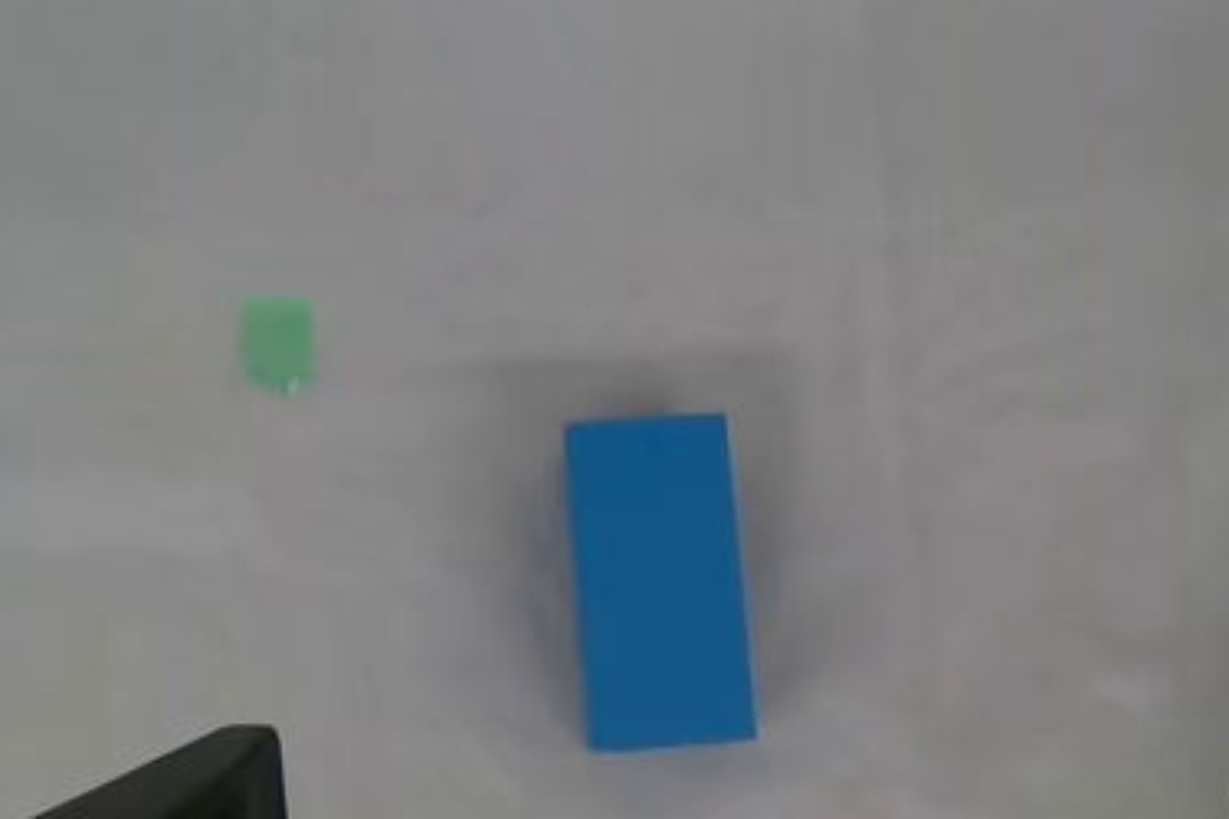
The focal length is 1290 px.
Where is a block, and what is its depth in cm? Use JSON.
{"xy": [653, 486], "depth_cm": 30.6}
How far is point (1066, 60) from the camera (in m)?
0.37
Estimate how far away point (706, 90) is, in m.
0.36
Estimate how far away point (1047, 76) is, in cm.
36.8
